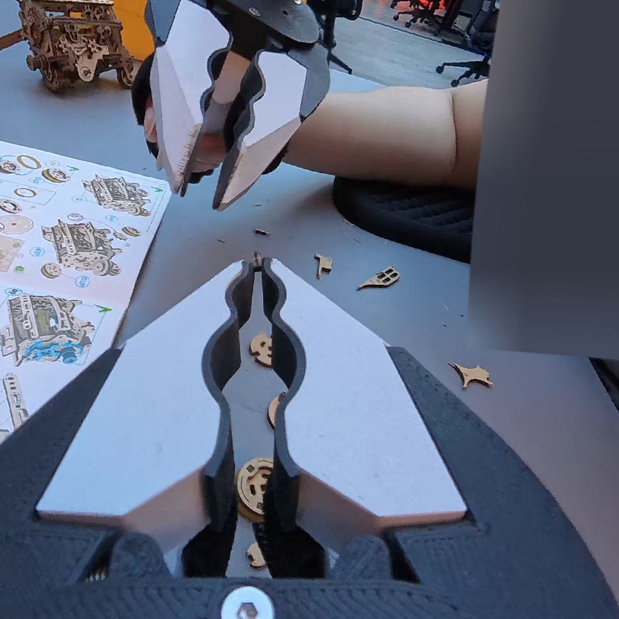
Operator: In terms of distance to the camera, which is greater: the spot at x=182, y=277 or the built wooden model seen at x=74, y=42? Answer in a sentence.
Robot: Of the spot at x=182, y=277 and the built wooden model seen at x=74, y=42, the one sitting further away is the built wooden model seen at x=74, y=42.
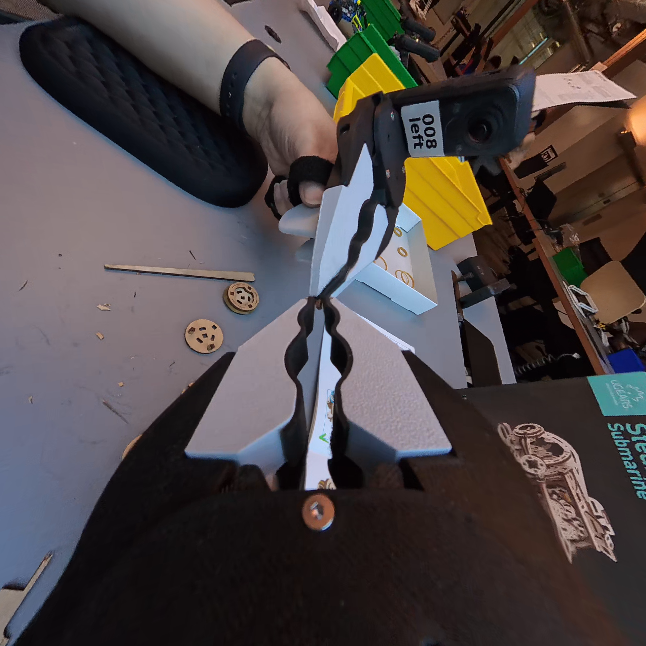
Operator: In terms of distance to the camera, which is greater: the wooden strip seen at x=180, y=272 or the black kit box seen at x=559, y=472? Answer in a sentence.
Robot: Of the wooden strip seen at x=180, y=272 and the black kit box seen at x=559, y=472, the one sitting further away is the black kit box.
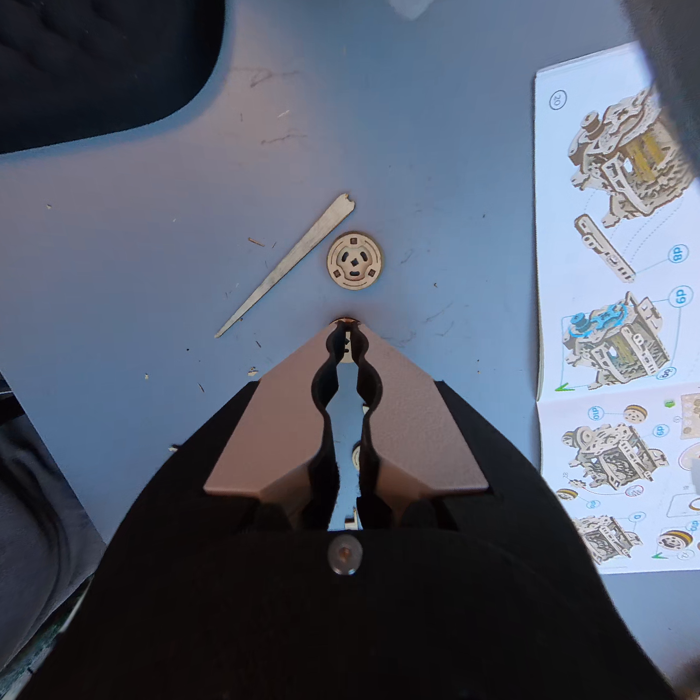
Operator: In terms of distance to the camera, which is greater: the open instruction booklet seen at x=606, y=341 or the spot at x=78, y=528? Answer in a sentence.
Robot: Of the open instruction booklet seen at x=606, y=341 and the spot at x=78, y=528, the one sitting further away is the spot at x=78, y=528.
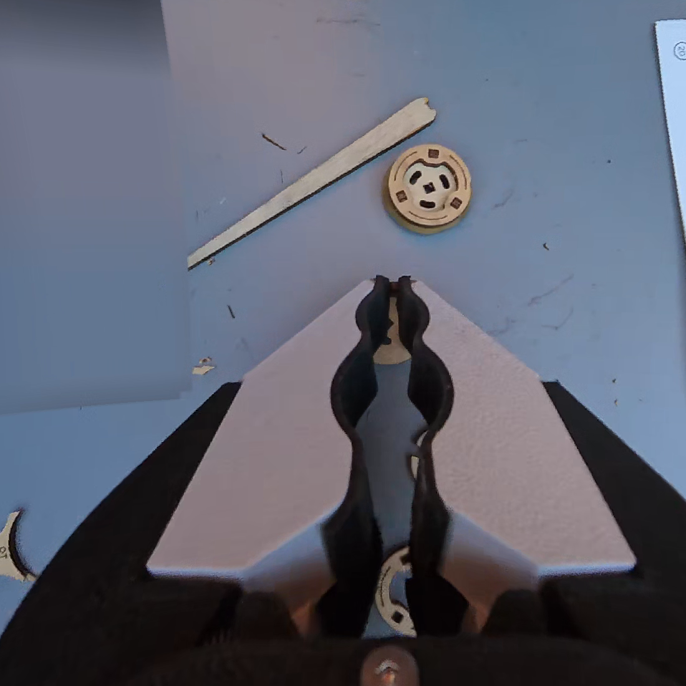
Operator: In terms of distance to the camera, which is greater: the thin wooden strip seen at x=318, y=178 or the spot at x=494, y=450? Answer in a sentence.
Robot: Of the thin wooden strip seen at x=318, y=178 and the spot at x=494, y=450, the one sitting further away is the thin wooden strip seen at x=318, y=178.
